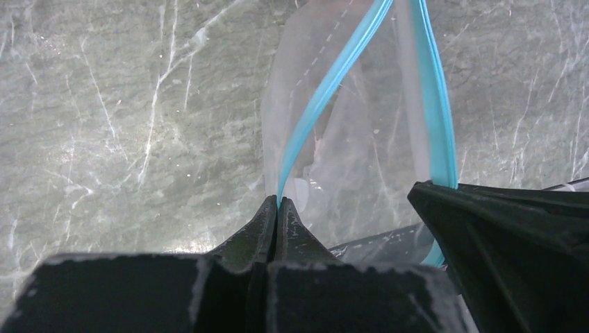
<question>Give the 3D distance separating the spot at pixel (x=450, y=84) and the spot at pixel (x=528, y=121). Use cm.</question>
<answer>16.2 cm</answer>
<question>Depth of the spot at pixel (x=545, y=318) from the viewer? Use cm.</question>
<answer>10.4 cm</answer>
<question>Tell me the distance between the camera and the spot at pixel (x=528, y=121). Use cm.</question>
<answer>46.5 cm</answer>
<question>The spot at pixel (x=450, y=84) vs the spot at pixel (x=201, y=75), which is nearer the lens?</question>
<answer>the spot at pixel (x=201, y=75)</answer>
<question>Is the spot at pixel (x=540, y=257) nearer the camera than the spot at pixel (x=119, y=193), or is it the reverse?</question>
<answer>the spot at pixel (x=540, y=257)</answer>
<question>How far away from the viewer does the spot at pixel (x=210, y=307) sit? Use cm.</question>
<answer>3.9 cm</answer>
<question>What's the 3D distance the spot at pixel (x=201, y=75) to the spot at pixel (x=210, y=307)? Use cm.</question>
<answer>31.6 cm</answer>
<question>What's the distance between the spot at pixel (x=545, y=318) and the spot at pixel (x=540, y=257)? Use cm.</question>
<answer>2.2 cm</answer>
